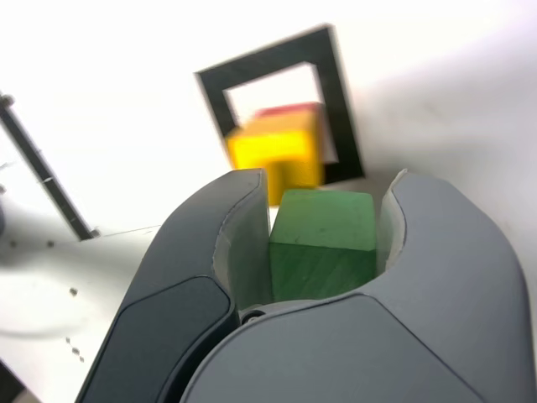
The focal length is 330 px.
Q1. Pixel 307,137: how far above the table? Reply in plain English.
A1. Relative to the table, the height of pixel 307,137 is 8.1 centimeters.

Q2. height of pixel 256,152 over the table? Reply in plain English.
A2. Measured up from the table, pixel 256,152 is at 8.2 centimeters.

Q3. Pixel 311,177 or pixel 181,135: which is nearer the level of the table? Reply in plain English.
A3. Of pixel 311,177 and pixel 181,135, pixel 181,135 is lower.

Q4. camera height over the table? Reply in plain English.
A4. The lens's height over the table is 23.1 centimeters.

